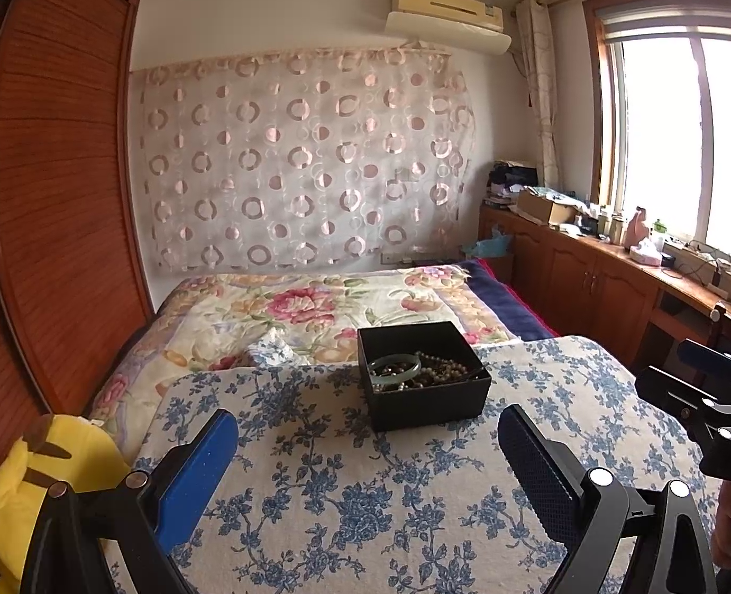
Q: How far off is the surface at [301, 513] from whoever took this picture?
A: 231 millimetres
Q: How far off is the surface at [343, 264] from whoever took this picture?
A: 2246 millimetres
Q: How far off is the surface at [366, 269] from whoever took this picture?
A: 2294 millimetres
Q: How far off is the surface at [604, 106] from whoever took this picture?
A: 1327 millimetres
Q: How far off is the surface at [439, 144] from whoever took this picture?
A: 2004 millimetres
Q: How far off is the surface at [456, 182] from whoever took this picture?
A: 2128 millimetres
